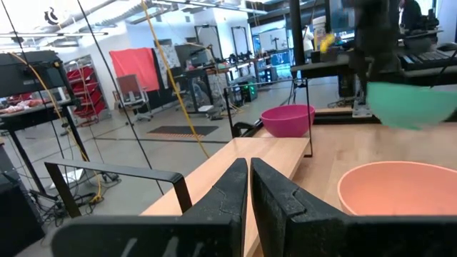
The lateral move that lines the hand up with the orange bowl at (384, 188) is 19.8 cm to the right.
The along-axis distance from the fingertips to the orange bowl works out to 16.9 cm.
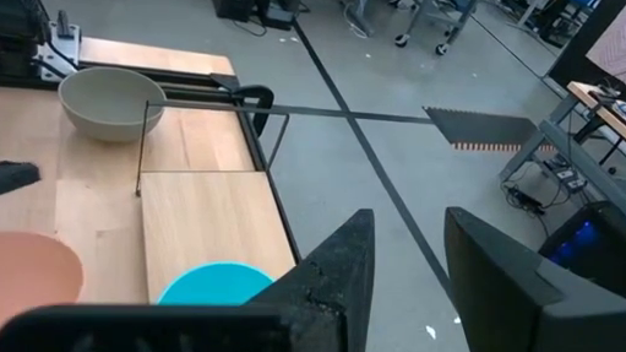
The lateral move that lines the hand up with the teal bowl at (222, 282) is 18.5 cm to the left.
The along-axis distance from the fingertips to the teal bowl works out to 28.7 cm.
